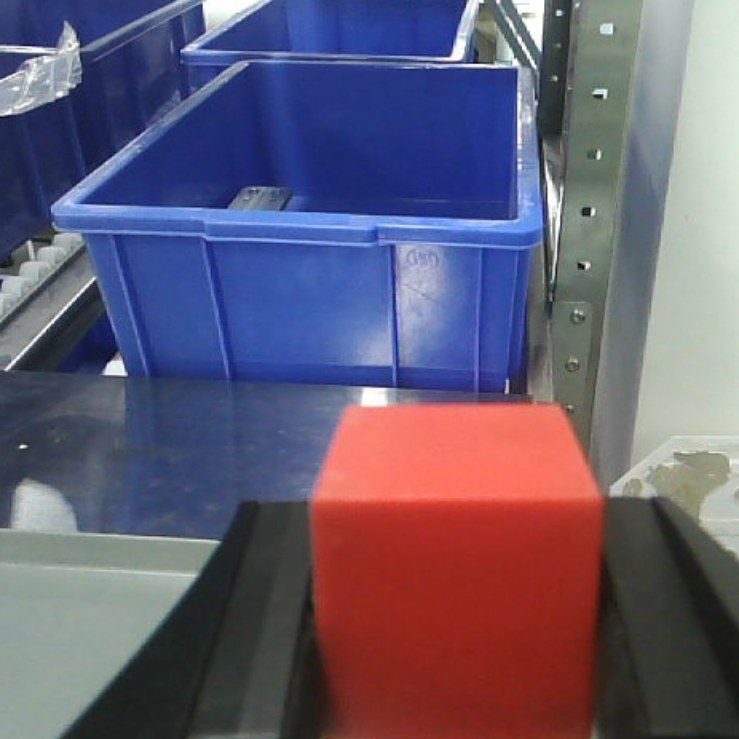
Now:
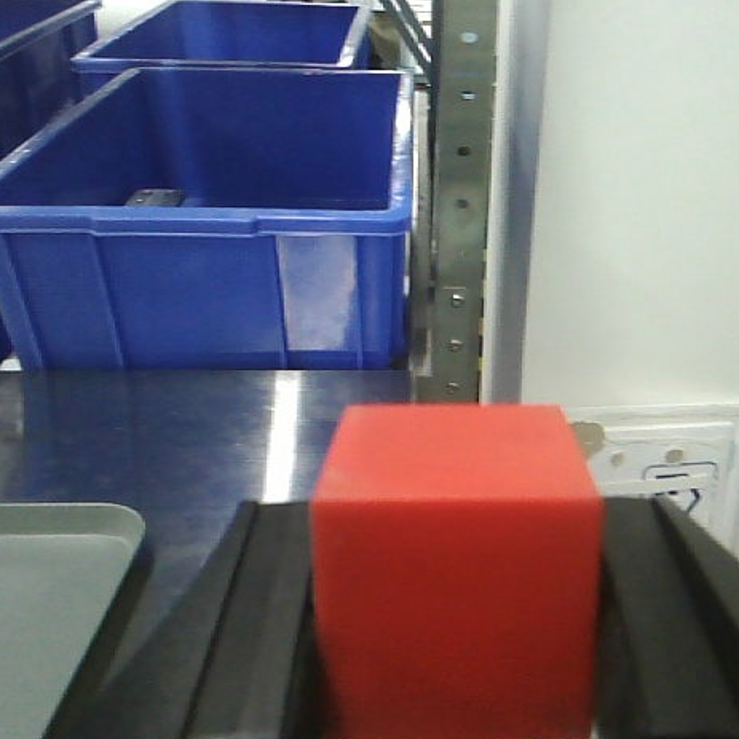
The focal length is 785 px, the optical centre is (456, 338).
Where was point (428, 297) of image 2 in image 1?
[545, 312]
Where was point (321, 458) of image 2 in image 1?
hidden
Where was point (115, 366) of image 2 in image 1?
[222, 376]
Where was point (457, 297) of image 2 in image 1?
[577, 313]
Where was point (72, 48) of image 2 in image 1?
[181, 40]
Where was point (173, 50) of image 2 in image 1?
[280, 42]
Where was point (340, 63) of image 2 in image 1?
[453, 56]
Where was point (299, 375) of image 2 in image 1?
[409, 394]
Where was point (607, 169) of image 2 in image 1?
out of view
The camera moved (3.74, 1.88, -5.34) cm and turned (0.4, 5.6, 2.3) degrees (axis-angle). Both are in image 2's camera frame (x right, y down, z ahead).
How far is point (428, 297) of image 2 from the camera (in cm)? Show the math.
Same point in image 1: (545, 312)
Lens distortion: small
Without the rotation = (545, 312) rotated by (-0.4, -5.6, -2.3) degrees = (467, 316)
Parallax in x = 467 − 428 = 39 px
Pixels from centre = 467 − 456 = 11 px
Depth = (focal length × move right − pixels from centre × move ahead) ÷ parallax = (785 × 3.74 − 11 × (-5.34)) ÷ 39 = (2935.9 − (-58.74)) ÷ 39 = 2994.64 ÷ 39 = 76.8 cm
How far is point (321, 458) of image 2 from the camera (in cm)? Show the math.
Same point in image 1: hidden, so can't triangulate
Depth ≈ 51.9 cm
